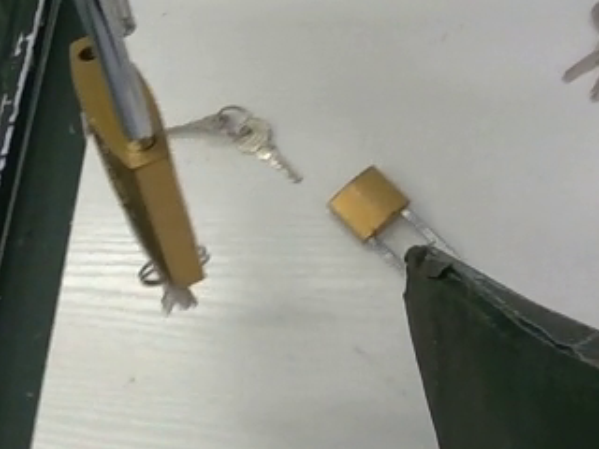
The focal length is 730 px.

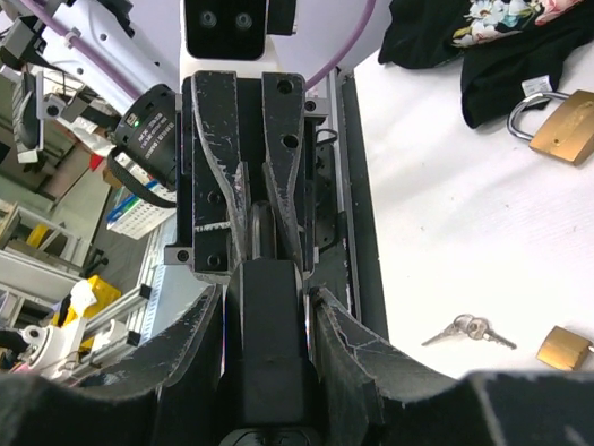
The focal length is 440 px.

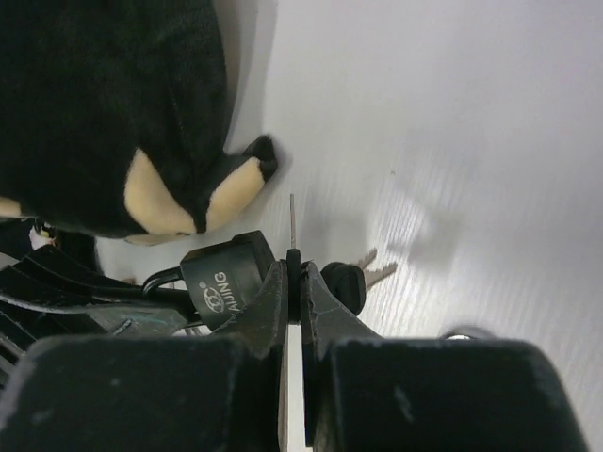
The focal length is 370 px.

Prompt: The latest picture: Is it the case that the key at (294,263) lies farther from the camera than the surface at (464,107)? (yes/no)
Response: No.

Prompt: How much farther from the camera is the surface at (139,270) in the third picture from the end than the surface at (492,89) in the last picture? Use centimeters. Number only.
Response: 18.4

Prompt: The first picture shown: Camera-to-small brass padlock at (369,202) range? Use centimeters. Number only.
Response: 35.2

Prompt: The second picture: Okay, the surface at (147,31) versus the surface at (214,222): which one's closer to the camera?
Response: surface at (214,222)

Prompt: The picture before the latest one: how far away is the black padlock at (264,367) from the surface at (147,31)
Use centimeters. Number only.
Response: 78.7

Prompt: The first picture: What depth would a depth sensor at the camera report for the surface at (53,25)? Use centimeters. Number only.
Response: 42.3

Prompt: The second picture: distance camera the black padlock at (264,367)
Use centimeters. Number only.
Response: 11.2

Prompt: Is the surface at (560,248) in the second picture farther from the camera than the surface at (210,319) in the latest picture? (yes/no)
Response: Yes.

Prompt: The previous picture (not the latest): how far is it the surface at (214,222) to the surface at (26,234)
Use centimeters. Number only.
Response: 483.7

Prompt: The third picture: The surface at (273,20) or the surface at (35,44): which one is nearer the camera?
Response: surface at (35,44)

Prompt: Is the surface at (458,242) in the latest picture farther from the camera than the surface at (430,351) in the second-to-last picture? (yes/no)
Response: No.

